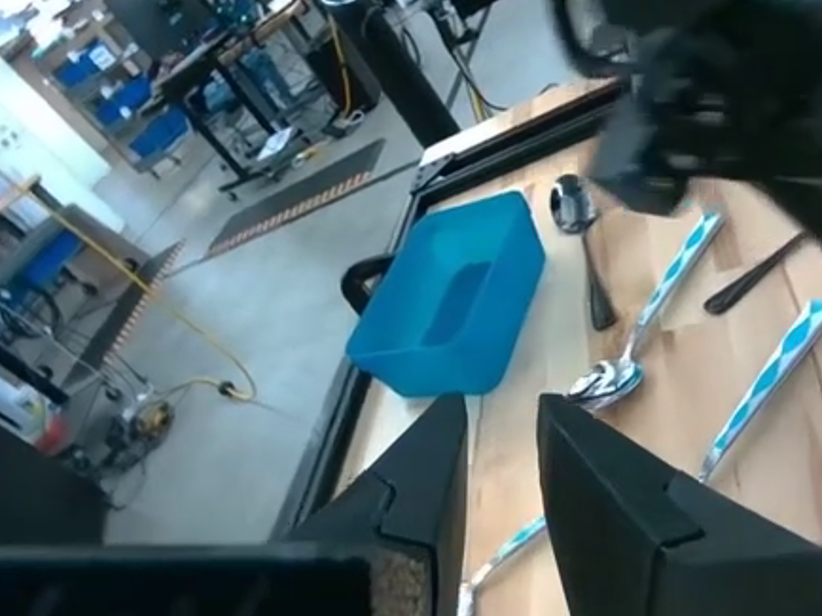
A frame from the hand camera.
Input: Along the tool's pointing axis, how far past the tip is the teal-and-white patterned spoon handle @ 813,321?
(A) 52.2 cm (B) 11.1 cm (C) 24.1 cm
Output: (C) 24.1 cm
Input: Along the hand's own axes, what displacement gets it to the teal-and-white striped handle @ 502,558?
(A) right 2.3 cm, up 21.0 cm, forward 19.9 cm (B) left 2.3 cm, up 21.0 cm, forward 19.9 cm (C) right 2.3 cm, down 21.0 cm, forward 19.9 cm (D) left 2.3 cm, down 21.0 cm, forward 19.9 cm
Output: (C) right 2.3 cm, down 21.0 cm, forward 19.9 cm
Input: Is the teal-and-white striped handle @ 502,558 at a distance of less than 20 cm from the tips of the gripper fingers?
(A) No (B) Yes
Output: (A) No
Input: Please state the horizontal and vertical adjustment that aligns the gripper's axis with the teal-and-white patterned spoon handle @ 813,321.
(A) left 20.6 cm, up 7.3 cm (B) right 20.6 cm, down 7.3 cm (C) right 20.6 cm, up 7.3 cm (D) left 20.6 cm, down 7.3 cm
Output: (B) right 20.6 cm, down 7.3 cm
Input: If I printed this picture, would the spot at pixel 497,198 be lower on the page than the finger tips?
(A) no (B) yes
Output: (A) no
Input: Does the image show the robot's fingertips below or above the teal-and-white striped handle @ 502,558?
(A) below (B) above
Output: (B) above
